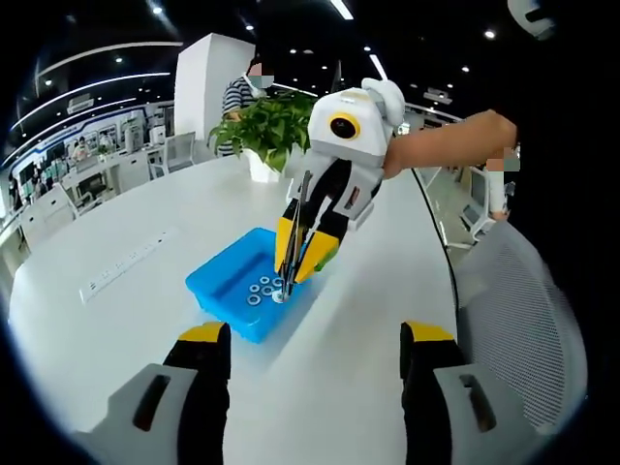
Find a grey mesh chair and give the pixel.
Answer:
[522,320]

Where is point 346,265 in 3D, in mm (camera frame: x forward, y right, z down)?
(362, 59, 60)

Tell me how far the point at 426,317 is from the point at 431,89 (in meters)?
6.000

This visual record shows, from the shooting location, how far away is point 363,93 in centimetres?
14.7

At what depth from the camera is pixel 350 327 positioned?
0.817ft

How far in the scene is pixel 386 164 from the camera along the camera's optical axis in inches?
8.63

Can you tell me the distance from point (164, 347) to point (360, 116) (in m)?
0.334

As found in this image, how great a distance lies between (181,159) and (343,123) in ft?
8.572

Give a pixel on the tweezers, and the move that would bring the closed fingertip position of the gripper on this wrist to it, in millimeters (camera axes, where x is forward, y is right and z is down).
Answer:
[289,261], offset (54, -24, -35)

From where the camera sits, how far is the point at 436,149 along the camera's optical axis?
9.16 inches

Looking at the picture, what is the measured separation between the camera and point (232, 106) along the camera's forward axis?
3.801 ft

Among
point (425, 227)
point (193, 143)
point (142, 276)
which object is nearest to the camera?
point (142, 276)

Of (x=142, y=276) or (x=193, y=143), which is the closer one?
(x=142, y=276)

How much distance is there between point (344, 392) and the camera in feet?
0.556

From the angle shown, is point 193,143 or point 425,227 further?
point 193,143

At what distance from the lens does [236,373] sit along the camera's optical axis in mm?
177

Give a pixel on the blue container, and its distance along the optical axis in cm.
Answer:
(222, 312), 19.7 cm

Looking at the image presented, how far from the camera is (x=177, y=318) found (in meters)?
0.223

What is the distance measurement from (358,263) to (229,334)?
0.301 meters

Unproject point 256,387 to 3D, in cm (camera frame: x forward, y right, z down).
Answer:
(16.6, -6.1, 16.6)
